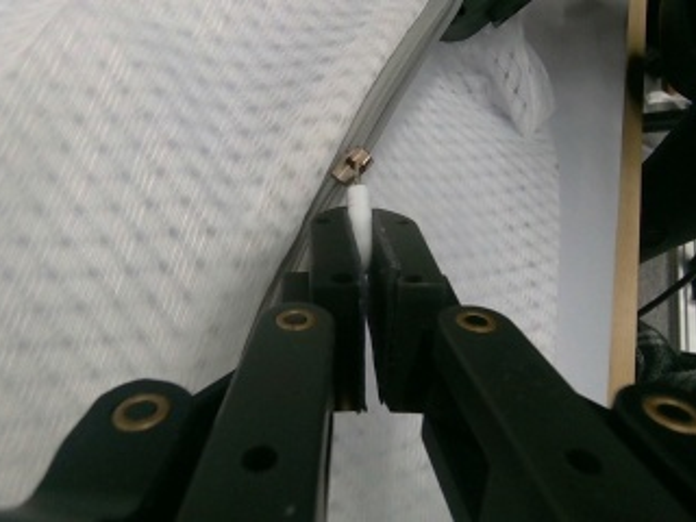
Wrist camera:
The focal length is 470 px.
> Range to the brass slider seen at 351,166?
Approximately 0.140 m
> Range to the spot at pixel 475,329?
Approximately 0.074 m
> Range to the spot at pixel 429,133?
Approximately 0.176 m
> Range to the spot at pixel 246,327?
Approximately 0.128 m
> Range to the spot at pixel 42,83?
Approximately 0.128 m
